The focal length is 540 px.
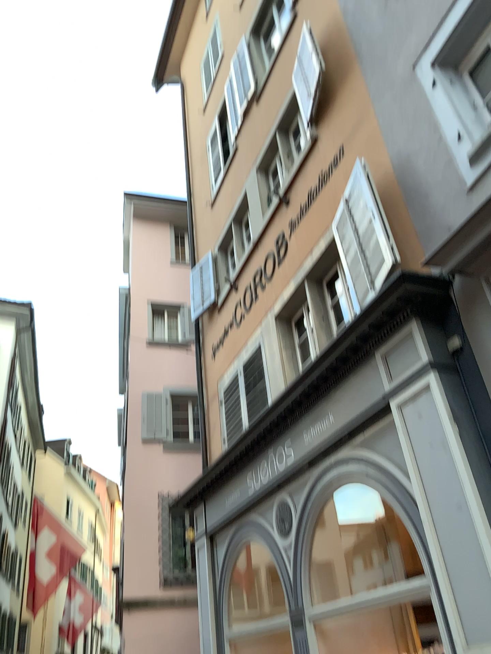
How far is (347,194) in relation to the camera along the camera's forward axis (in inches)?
186

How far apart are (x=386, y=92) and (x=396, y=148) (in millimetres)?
584

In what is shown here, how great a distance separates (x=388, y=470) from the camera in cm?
417

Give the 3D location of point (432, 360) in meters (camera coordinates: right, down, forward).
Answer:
(1.32, 0.28, 3.82)

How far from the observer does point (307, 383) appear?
16.0 feet

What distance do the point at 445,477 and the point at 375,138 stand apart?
2957mm

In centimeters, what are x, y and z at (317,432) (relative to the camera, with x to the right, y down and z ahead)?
(66, 102, 497)

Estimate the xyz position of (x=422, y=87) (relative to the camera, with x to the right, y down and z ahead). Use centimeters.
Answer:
(145, -190, 443)

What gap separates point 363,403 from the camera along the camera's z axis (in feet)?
14.6

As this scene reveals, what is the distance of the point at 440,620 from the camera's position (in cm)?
341

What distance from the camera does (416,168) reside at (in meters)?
4.39

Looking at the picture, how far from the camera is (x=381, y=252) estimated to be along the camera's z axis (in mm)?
4500

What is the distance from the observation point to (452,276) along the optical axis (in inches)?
148

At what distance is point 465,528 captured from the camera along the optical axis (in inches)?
130
